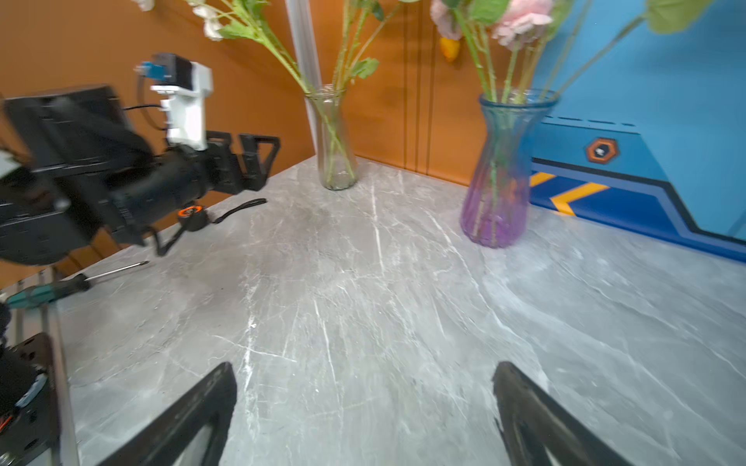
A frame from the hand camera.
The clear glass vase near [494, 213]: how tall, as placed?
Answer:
about 215 millimetres
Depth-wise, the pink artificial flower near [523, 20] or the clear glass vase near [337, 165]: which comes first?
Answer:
the pink artificial flower
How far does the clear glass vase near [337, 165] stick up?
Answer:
about 205 millimetres
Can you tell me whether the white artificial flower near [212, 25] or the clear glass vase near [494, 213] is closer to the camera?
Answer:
the clear glass vase
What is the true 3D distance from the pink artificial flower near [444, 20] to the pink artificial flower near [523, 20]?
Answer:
about 108 millimetres
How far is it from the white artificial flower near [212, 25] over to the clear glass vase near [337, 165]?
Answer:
about 370 millimetres
